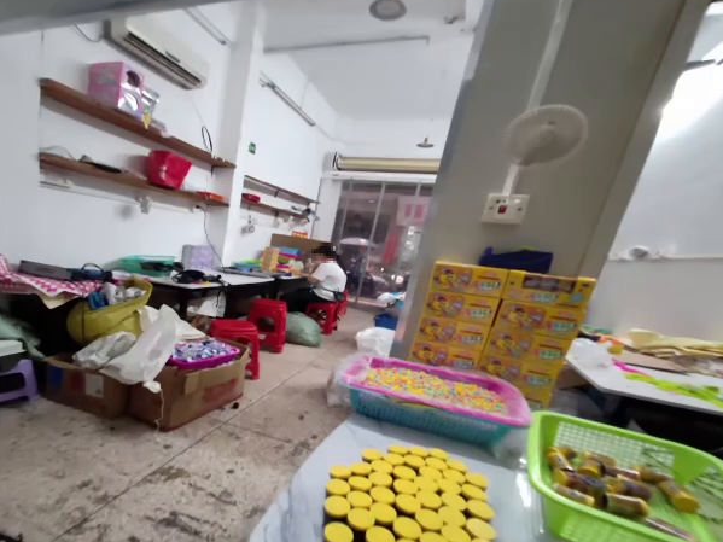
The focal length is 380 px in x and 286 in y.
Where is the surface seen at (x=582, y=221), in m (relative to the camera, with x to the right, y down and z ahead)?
(0.495, -0.143, 1.000)

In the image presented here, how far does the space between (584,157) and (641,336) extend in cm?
165.5

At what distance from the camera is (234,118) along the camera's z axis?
2967 millimetres

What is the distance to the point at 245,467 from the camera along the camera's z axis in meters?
1.37

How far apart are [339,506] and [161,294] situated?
1994mm

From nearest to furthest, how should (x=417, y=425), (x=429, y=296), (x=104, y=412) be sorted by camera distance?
(x=417, y=425) < (x=429, y=296) < (x=104, y=412)

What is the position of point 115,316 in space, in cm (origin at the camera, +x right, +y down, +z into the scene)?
(-122.5, 29.3, 167.5)

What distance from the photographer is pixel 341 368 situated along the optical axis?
2.755ft

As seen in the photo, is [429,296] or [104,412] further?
[104,412]

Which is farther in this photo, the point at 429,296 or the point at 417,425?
the point at 429,296

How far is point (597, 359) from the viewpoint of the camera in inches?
66.08

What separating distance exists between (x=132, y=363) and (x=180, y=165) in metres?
1.84

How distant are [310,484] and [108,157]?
2495 mm

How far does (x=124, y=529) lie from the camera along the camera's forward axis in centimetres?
96.9

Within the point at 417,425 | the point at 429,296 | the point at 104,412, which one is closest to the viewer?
the point at 417,425

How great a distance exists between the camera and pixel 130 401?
1.60 m

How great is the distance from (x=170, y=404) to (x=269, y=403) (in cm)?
64.5

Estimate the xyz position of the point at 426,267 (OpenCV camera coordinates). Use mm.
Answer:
(161, -8, 1043)

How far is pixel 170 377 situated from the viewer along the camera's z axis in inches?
56.51

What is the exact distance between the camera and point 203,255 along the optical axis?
127.00 inches

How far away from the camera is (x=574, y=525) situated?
0.49m

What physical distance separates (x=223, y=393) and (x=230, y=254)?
2.12 metres
